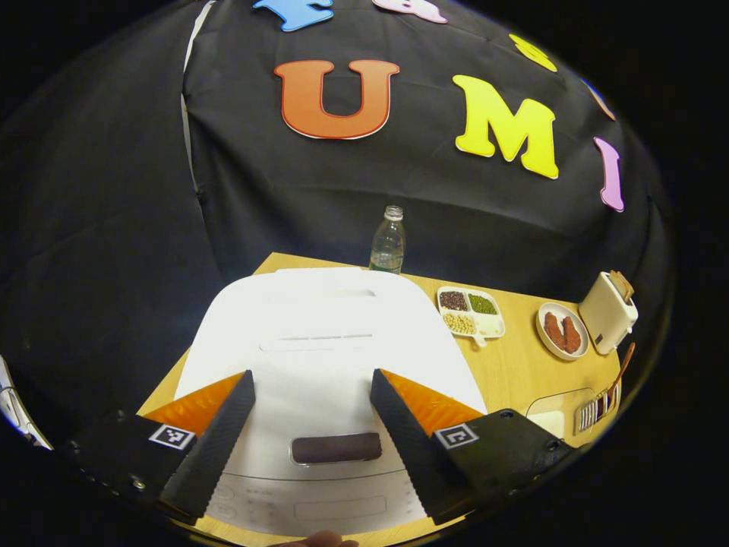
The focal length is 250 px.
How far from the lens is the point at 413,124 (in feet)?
1.59

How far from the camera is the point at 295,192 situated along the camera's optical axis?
583 mm

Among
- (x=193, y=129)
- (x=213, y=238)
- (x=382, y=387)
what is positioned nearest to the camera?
(x=382, y=387)

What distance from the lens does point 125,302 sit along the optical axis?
1.325 feet

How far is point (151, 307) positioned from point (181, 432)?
68.9 centimetres

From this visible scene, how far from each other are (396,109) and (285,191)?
0.38 metres

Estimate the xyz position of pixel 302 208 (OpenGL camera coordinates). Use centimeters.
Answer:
(-15.9, 19.7, -60.8)

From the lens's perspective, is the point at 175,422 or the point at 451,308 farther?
the point at 451,308

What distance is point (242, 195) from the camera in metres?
0.59

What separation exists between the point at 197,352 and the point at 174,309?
0.60 meters

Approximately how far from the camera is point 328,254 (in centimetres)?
68.1

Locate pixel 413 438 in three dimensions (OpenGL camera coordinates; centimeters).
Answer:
(2.6, -8.0, -8.1)

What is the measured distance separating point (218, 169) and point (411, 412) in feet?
2.44

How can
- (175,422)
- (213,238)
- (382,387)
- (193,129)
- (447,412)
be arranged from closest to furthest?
(175,422)
(447,412)
(382,387)
(193,129)
(213,238)

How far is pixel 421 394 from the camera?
0.12m

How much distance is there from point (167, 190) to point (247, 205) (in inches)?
9.65

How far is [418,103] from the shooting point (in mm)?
447

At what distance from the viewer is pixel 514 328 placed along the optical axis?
0.46 meters

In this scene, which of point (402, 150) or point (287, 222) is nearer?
point (402, 150)

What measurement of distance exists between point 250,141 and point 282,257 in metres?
0.37

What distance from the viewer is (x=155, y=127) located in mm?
322

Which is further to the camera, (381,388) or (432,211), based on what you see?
(432,211)

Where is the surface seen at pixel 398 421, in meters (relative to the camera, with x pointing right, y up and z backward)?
(0.021, -0.084, -0.102)
